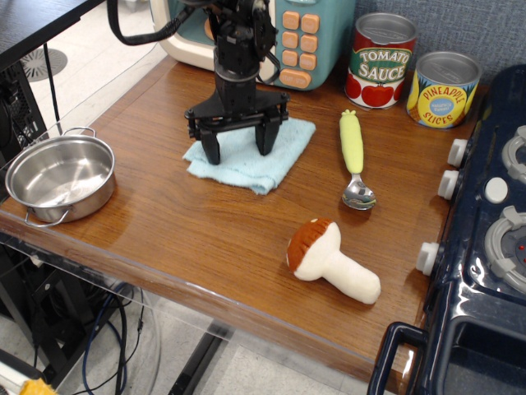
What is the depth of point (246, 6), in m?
0.374
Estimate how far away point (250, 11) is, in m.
0.383
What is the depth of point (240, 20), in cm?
37.9
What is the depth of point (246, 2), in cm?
37.2
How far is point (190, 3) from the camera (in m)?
0.366
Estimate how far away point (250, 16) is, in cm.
38.8
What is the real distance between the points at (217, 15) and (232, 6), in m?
0.018
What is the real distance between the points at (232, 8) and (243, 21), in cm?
2.8
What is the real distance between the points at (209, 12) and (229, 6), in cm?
2.5
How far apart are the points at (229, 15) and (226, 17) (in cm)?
0.6
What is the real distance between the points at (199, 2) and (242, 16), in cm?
4.2
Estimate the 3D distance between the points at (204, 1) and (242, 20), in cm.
5.3
